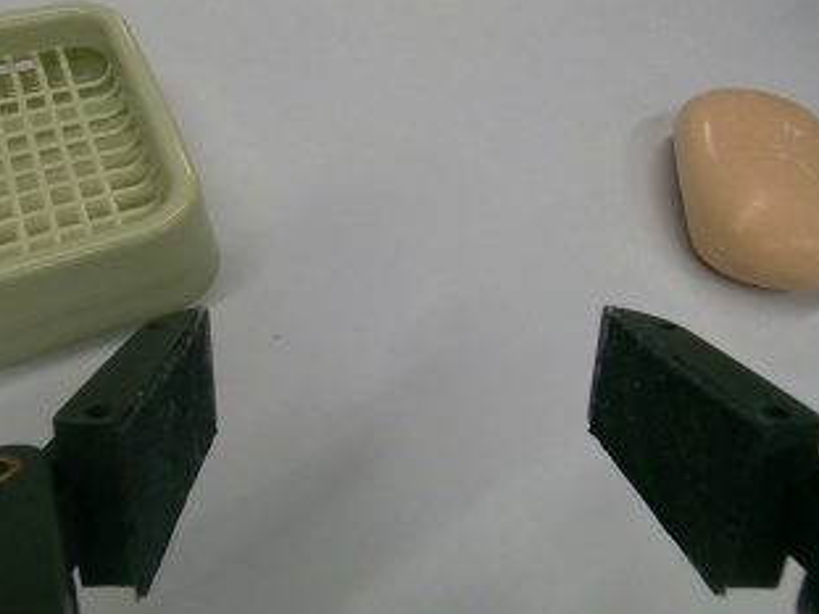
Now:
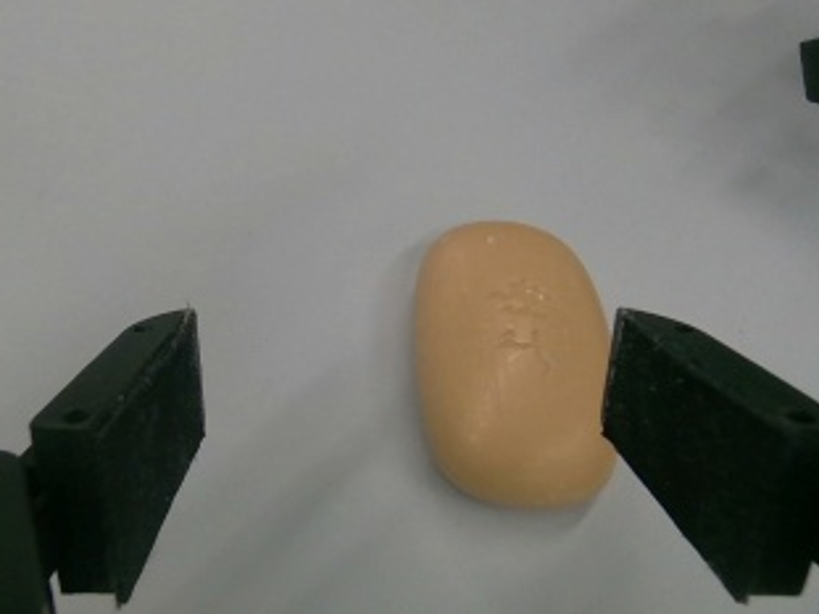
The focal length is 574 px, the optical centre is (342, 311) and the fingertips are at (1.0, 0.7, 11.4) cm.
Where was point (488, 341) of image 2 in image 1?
[756, 155]
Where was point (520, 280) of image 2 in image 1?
[775, 121]
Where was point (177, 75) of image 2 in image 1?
out of view
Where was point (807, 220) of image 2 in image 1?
out of view
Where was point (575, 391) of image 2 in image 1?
out of view
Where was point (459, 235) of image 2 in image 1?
[715, 92]
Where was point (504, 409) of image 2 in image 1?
[769, 201]
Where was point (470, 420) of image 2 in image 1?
[737, 212]
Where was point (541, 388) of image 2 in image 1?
[802, 190]
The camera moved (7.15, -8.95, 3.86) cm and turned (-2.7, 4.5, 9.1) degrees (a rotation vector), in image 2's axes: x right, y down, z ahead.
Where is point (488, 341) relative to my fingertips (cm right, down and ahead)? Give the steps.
Same point in image 1: (756, 155)
Lens distortion: small
With the camera's turn undone = (756, 155) rotated by (2.7, -4.5, -9.1) degrees = (667, 76)
Shift in y = 76 - 341 = -265 px
Pixels from centre = 76 - 311 = -235 px
Depth = (focal length * move down - pixels from centre * move ahead) / shift = (574 * (-8.95) - (-235) * 3.86) / (-265) = (-5137.3 - (-907.1)) / (-265) = -4230.2 / (-265) = 16.0 cm
Right of the camera = (x - centre x) * depth / focal length = (488 - 342) * 16.0 / 574 = 4.1 cm
Down from the camera = (y - centre y) * depth / focal length = (341 - 311) * 16.0 / 574 = 0.8 cm
From the fingertips = (right, down, depth) - fingertips = (4.1, 0.8, 16.0) - (1.0, 0.7, 11.4) = (3.1, 0.1, 4.6) cm
If I closed now, would that point be between the fingertips? no
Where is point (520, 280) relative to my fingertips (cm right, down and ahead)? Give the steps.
Same point in image 1: (775, 121)
Lens distortion: small
With the camera's turn undone = (775, 121) rotated by (2.7, -4.5, -9.1) degrees = (680, 40)
Shift in y = 40 - 280 = -240 px
Pixels from centre = 40 - 311 = -271 px
Depth = (focal length * move down - pixels from centre * move ahead) / shift = (574 * (-8.95) - (-271) * 3.86) / (-240) = (-5137.3 - (-1046.06)) / (-240) = -4091.24 / (-240) = 17.0 cm
Right of the camera = (x - centre x) * depth / focal length = (520 - 342) * 17.0 / 574 = 5.3 cm
Down from the camera = (y - centre y) * depth / focal length = (280 - 311) * 17.0 / 574 = -0.9 cm
From the fingertips = (right, down, depth) - fingertips = (5.3, -0.9, 17.0) - (1.0, 0.7, 11.4) = (4.3, -1.6, 5.6) cm
If I closed now, would that point be between the fingertips? no
